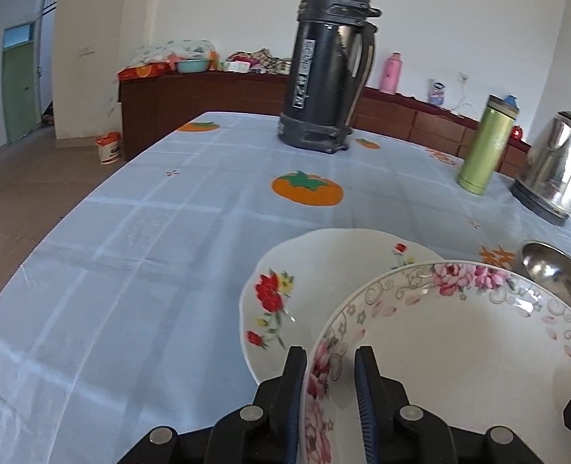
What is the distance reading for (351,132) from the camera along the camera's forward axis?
501 millimetres

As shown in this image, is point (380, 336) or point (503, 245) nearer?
point (380, 336)

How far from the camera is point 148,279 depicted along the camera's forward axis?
0.22 m

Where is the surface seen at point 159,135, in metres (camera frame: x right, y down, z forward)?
(-1.088, -0.850, 2.332)

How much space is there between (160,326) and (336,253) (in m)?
0.14

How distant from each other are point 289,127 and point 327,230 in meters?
0.32

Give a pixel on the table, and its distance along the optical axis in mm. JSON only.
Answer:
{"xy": [130, 245], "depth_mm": 254}

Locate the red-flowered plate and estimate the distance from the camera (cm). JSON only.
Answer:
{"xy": [291, 303], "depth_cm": 18.6}

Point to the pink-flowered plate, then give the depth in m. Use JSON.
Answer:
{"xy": [467, 361], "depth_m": 0.121}

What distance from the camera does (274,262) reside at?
0.19 m

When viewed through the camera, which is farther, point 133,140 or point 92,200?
point 133,140

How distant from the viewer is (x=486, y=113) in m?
0.41

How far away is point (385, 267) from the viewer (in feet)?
0.72

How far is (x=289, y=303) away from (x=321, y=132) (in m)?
0.36

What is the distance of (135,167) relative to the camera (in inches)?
15.72

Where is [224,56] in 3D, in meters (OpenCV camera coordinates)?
(-0.586, -1.560, 2.300)

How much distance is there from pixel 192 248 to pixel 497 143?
0.50 m

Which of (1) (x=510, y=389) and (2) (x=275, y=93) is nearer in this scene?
(1) (x=510, y=389)

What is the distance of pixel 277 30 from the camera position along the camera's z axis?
2.12 m

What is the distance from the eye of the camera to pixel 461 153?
197.1 cm
